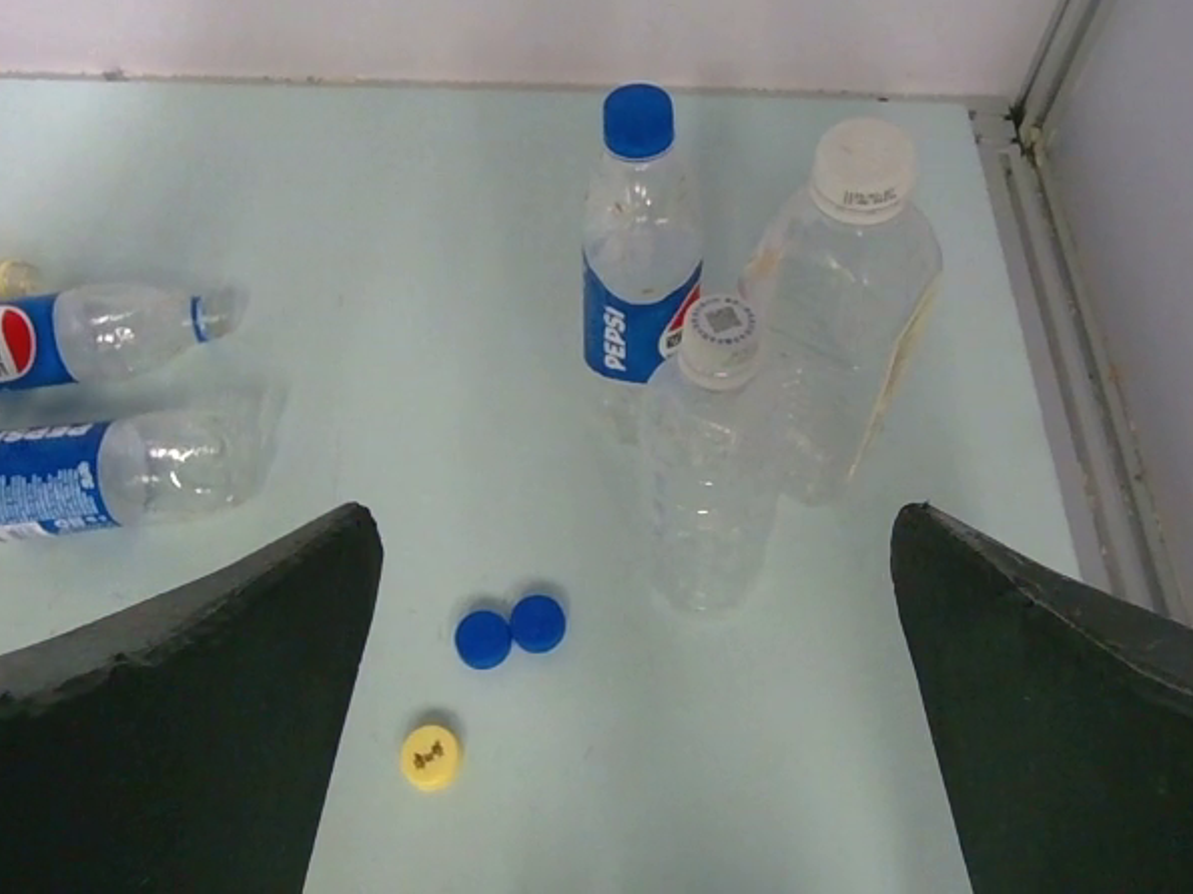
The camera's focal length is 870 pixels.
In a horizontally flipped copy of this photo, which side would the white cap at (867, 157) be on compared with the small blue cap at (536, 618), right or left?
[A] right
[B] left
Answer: B
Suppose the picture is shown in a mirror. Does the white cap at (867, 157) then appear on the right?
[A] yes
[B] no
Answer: B
